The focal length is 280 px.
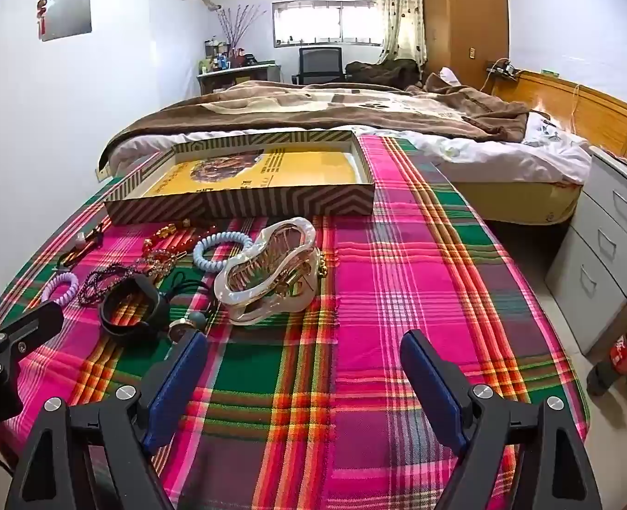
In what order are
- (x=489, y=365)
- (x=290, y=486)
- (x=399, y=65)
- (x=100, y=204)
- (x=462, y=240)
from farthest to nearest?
1. (x=399, y=65)
2. (x=100, y=204)
3. (x=462, y=240)
4. (x=489, y=365)
5. (x=290, y=486)

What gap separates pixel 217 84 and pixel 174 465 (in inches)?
121.60

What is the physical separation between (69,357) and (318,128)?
846mm

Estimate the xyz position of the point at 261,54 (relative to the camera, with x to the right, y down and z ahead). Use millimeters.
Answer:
(-524, -2119, 2411)

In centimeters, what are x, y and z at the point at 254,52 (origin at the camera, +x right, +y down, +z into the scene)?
(-59.3, -213.9, 239.9)

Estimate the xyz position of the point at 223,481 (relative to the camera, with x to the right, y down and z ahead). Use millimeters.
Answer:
(-43, 111, 100)

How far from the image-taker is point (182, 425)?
0.12 meters

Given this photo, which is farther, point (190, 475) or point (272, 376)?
point (272, 376)

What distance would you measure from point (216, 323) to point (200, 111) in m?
1.05

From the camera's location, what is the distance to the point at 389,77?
6.989ft

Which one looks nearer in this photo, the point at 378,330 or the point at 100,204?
the point at 378,330

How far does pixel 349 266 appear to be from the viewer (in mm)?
227

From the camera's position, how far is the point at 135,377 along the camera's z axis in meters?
0.14

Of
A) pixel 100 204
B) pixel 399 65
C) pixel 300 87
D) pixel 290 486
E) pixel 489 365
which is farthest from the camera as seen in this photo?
pixel 399 65

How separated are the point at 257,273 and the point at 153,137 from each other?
870 mm

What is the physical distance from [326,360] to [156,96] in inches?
93.14

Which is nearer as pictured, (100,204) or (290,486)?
(290,486)

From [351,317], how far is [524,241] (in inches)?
51.92

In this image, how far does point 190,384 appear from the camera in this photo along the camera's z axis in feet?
0.28

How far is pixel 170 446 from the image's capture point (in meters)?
0.11

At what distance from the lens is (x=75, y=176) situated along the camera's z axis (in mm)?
1116

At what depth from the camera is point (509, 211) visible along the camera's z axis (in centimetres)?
77.7

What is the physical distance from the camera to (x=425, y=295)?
0.20m
